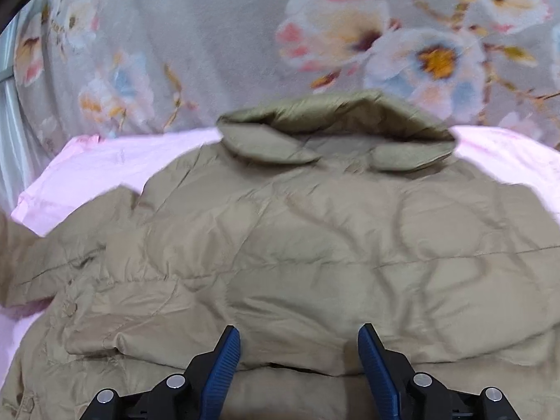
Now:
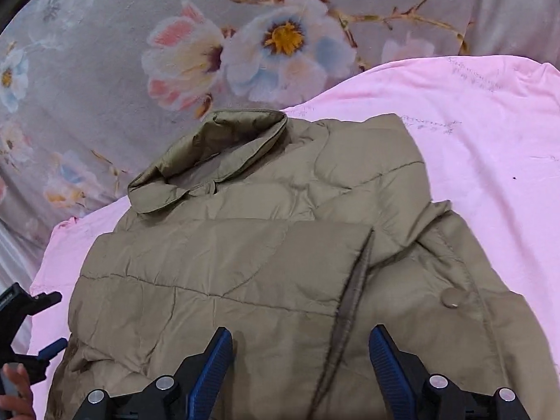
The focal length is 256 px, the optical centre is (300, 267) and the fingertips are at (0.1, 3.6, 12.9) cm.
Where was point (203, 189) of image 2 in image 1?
[342, 166]
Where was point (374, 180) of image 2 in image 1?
[551, 249]
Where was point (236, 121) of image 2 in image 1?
[405, 116]
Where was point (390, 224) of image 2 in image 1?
out of view
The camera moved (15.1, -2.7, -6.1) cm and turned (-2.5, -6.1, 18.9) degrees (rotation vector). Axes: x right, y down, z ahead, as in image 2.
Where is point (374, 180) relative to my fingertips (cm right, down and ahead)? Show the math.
In image 1: (551, 249)
Lens distortion: too large to triangulate
Estimated depth ≈ 17.6 cm
Right of the camera ≈ 5.4 cm
Down from the camera ≈ -6.4 cm
Offset = (right, down, depth) − fingertips = (5.4, -6.4, 17.6) − (0.1, 3.6, 12.9) = (5.3, -10.0, 4.7) cm
Would closing now pinch that exact spot? no
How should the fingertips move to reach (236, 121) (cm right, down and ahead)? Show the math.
In image 1: (405, 116)
Lens distortion: too large to triangulate
Estimated depth ≈ 26.4 cm
Right of the camera ≈ -7.7 cm
Down from the camera ≈ -17.5 cm
Offset = (right, down, depth) − fingertips = (-7.7, -17.5, 26.4) − (0.1, 3.6, 12.9) = (-7.8, -21.1, 13.5) cm
Would closing now pinch that exact spot? no
